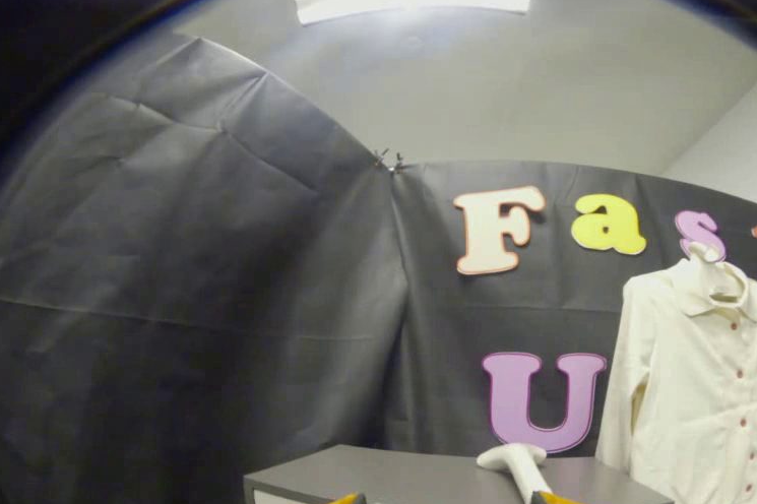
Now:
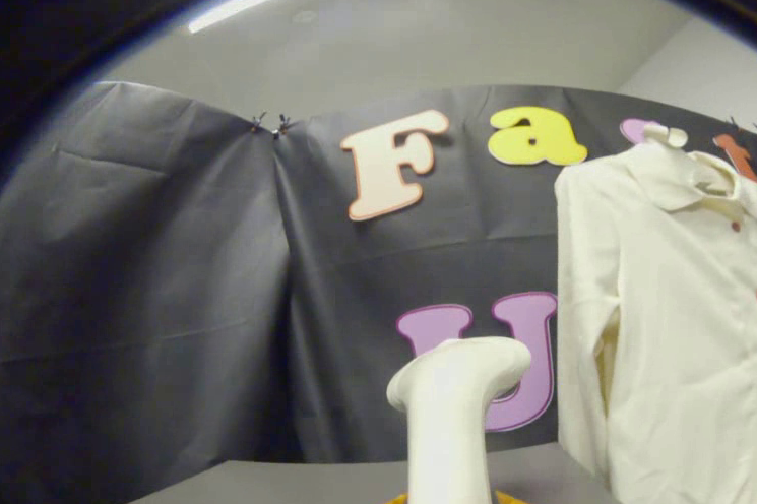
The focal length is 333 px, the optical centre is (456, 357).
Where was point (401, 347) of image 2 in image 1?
[482, 379]
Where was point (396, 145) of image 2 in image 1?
[501, 215]
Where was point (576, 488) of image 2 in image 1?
[604, 474]
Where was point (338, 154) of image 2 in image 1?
[451, 210]
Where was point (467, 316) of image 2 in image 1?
[538, 364]
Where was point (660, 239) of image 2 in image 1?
[681, 335]
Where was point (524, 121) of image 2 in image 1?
[602, 208]
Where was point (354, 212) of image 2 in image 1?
[461, 266]
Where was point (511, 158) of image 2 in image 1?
[588, 242]
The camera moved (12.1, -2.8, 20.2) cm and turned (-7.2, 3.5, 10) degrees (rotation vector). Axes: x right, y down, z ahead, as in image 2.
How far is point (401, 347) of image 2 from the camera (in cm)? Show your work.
Match in image 1: (482, 379)
Lens distortion: small
Without the rotation = (482, 379) rotated by (7.2, -3.5, -10) degrees = (461, 334)
Parallax in x = 461 - 401 = 60 px
Pixels from centre = 461 - 456 = 5 px
Depth = (focal length * move right - pixels from centre * move ahead) / parallax = (333 * 12.1 - 5 * 20.2) / 60 = (4029.3 - 101) / 60 = 3928.3 / 60 = 65.5 cm
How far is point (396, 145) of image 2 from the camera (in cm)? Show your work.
Match in image 1: (501, 215)
Lens distortion: too large to triangulate
Depth by eye ~ 62.5 cm
